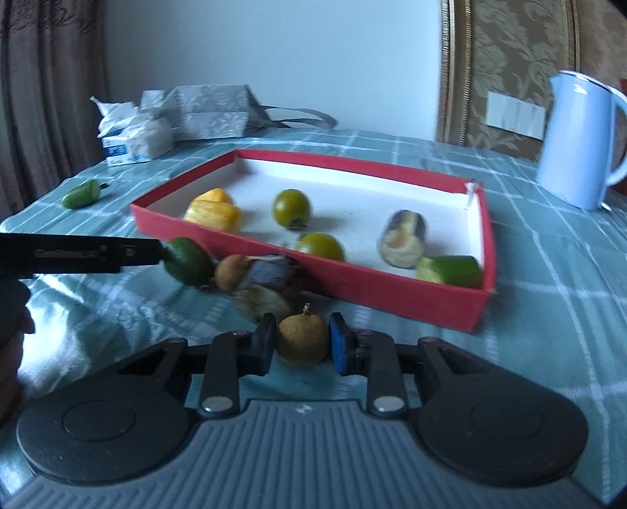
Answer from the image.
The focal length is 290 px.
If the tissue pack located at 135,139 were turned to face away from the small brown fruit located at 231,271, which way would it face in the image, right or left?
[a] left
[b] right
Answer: a
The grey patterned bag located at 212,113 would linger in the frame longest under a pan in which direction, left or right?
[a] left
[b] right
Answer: a
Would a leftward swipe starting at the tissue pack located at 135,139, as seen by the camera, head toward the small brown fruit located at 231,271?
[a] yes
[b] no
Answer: b
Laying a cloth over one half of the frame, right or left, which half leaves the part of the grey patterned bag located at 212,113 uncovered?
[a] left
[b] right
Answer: b
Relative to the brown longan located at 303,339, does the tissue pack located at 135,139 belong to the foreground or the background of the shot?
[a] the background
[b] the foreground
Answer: a
